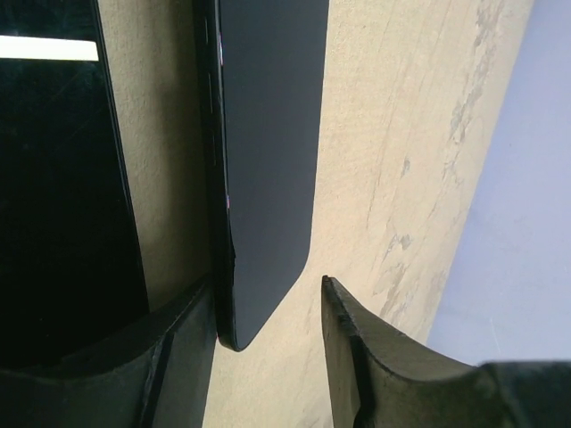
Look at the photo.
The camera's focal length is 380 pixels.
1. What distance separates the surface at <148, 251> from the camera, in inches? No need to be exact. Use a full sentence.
From the viewpoint of this photo, the surface at <148, 251> is 5 inches away.
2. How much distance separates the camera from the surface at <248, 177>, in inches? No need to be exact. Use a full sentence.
The surface at <248, 177> appears at a camera distance of 5 inches.
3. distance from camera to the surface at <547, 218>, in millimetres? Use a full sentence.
The surface at <547, 218> sits 553 millimetres from the camera.
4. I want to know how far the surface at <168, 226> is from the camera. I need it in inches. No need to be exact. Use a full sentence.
Seen from the camera, the surface at <168, 226> lies at a depth of 5 inches.
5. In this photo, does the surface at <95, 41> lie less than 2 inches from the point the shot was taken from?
Nope
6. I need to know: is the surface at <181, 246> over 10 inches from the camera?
Nope
